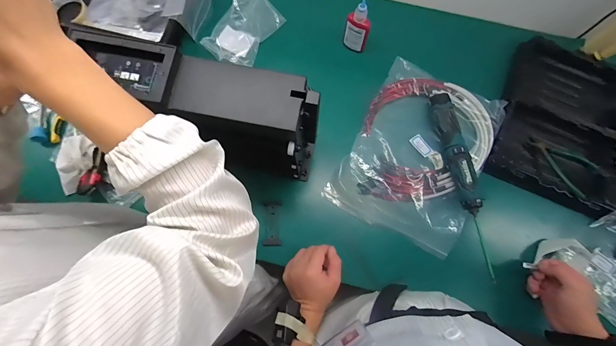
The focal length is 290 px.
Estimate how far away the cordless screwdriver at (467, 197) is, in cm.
60.6
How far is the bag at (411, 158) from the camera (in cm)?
64.2
